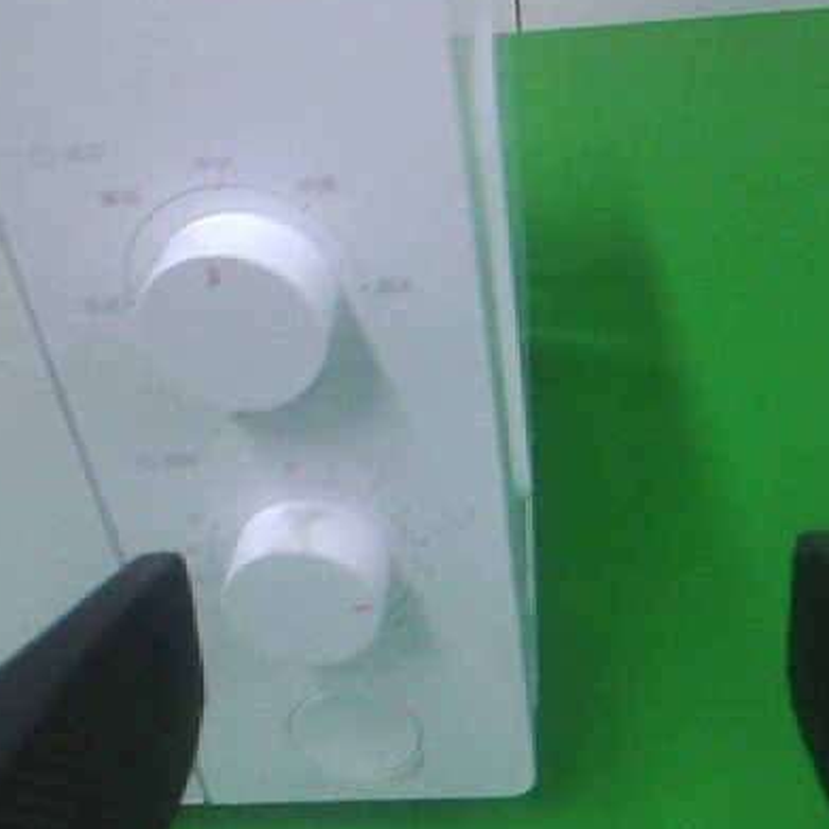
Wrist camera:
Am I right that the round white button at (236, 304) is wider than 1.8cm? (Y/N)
Y
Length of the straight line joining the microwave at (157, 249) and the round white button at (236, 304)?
Estimated: 2.1cm.
